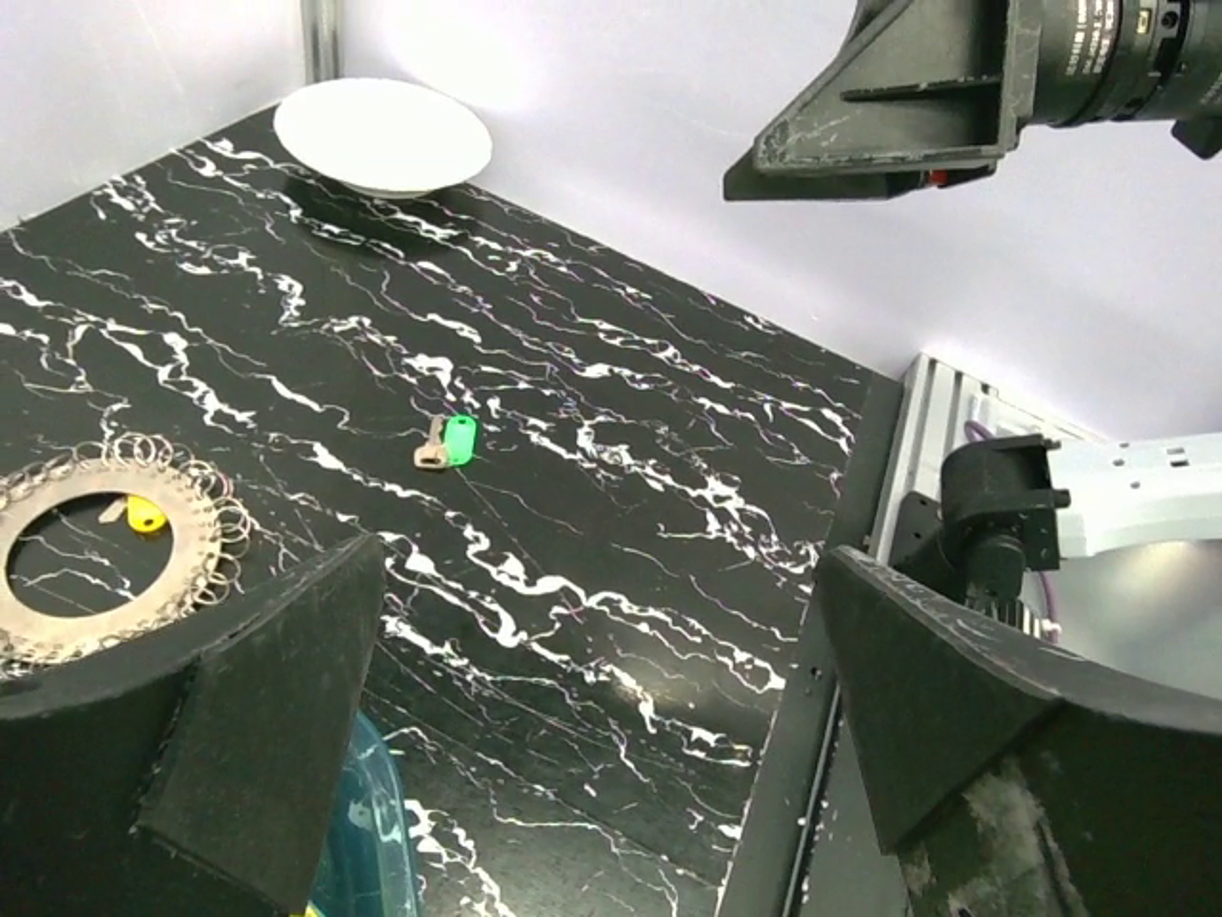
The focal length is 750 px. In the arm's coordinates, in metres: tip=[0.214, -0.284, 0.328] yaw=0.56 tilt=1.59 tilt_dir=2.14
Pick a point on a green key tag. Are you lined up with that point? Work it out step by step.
Green key tag: pixel (461, 428)
Going straight down, the gripper lands at: (474, 902)
Gap right in the image ≈ -0.051 m
Gap up in the image ≈ 0.315 m
Image right, in the arm's axes = (cos(yaw), sin(yaw)) = (cos(0.56), sin(0.56)) = (0.847, 0.531)
Image up, in the arm's axes = (-sin(yaw), cos(yaw)) = (-0.531, 0.847)
Move = gap right × image right + gap up × image up = -0.051 × (0.847, 0.531) + 0.315 × (-0.531, 0.847) = (-0.210, 0.240) m
New position = tip + move = (0.214, -0.284) + (-0.210, 0.240) = (0.004, -0.044) m
Distance to move = √((-0.210)² + 0.240²) = 0.319 m
Lined up (within 0.02 m)? 0.319 ≥ 0.02, so no
